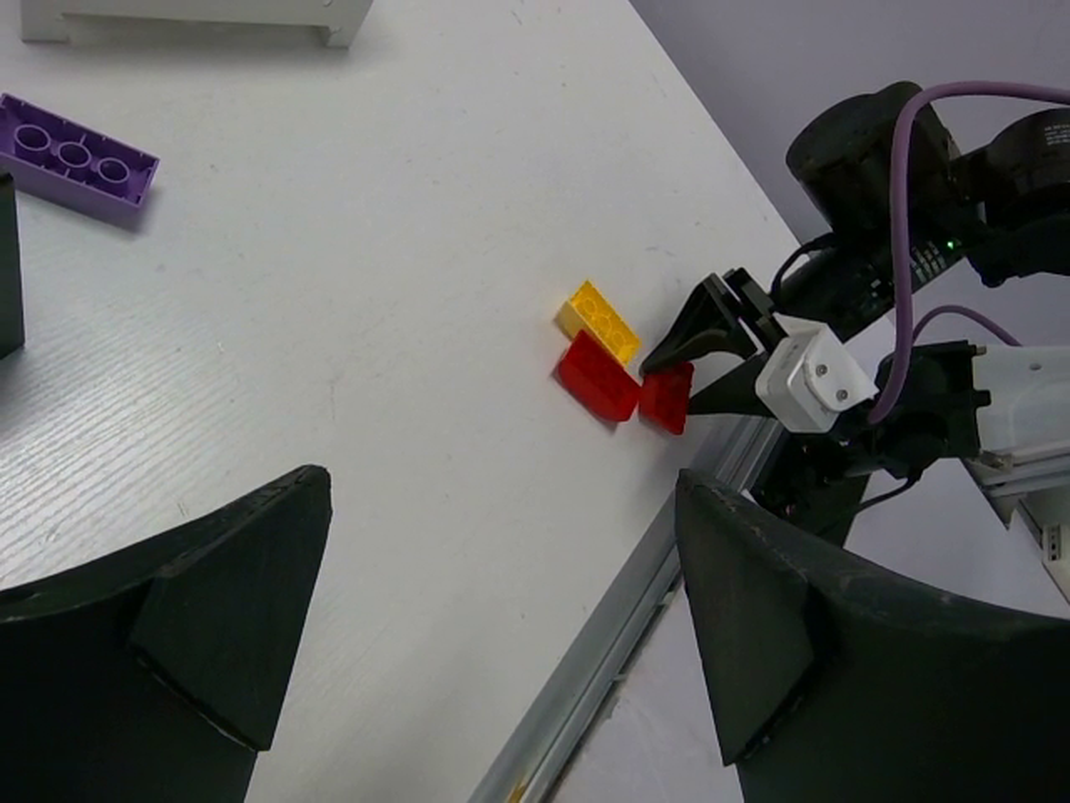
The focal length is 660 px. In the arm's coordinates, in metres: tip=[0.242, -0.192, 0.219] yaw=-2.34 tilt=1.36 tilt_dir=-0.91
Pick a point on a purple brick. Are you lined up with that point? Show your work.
Purple brick: at (64, 163)
Spot straight below the gripper: (263, 598)
Offset right in the picture: about -0.126 m
Offset up in the picture: about 0.176 m
Picture right, in the arm's axes = (cos(yaw), sin(yaw)) = (cos(-2.34), sin(-2.34)) = (-0.696, -0.718)
Picture up, in the arm's axes = (-sin(yaw), cos(yaw)) = (0.718, -0.696)
Move = offset right * picture right + offset up * picture up = -0.126 * (-0.696, -0.718) + 0.176 * (0.718, -0.696) = (0.214, -0.032) m
Goal = tip + move = (0.242, -0.192) + (0.214, -0.032) = (0.456, -0.224) m
Distance to move = sqrt(0.214^2 + (-0.032)^2) = 0.216 m
Lined up (within 0.02 m)? 0.216 >= 0.02, so no
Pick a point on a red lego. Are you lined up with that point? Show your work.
Red lego: at (592, 375)
Spot straight below the gripper: (263, 598)
Offset right in the picture: about 0.184 m
Offset up in the picture: about 0.160 m
Picture right, in the arm's axes = (cos(yaw), sin(yaw)) = (cos(-2.34), sin(-2.34)) = (-0.696, -0.718)
Picture up, in the arm's axes = (-sin(yaw), cos(yaw)) = (0.718, -0.696)
Move = offset right * picture right + offset up * picture up = 0.184 * (-0.696, -0.718) + 0.160 * (0.718, -0.696) = (-0.013, -0.243) m
Goal = tip + move = (0.242, -0.192) + (-0.013, -0.243) = (0.229, -0.435) m
Distance to move = sqrt((-0.013)^2 + (-0.243)^2) = 0.243 m
Lined up (within 0.02 m)? 0.243 >= 0.02, so no
